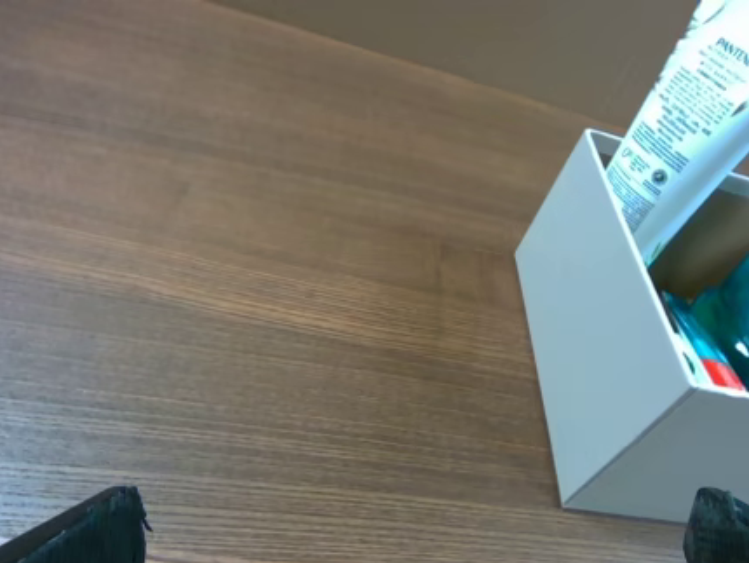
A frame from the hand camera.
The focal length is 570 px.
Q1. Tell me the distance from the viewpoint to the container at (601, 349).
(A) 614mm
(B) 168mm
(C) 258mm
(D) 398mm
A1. (C) 258mm

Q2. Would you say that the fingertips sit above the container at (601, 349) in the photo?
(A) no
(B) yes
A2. (A) no

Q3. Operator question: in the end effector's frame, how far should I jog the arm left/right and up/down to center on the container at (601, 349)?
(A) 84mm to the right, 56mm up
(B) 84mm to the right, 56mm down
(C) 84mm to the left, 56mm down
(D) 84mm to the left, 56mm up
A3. (B) 84mm to the right, 56mm down

